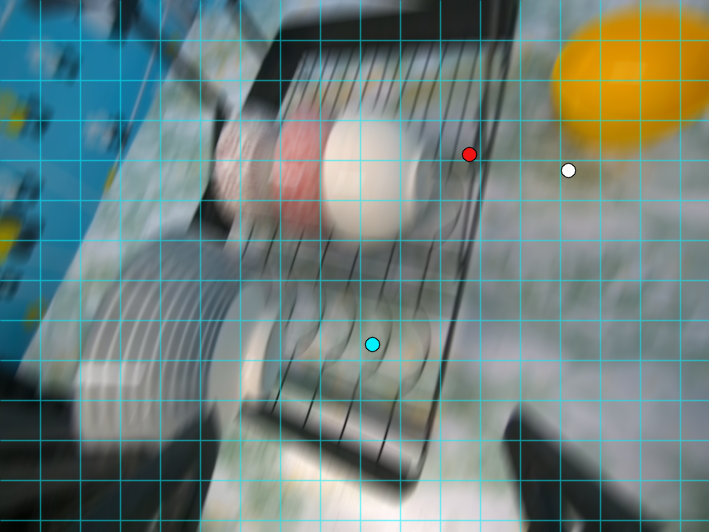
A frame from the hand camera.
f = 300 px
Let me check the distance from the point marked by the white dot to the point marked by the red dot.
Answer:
92 mm.
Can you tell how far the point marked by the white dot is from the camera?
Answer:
284 mm.
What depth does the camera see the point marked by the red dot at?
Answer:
313 mm.
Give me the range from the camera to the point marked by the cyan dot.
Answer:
287 mm.
